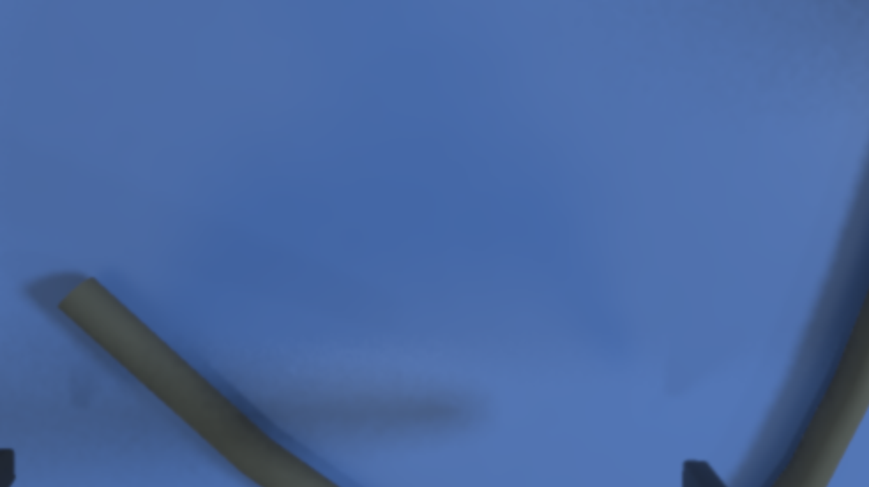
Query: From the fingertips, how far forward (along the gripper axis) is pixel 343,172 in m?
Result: 0.016 m
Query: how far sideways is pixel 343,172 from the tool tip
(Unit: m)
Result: left: 0.003 m
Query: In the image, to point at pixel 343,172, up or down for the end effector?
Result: up
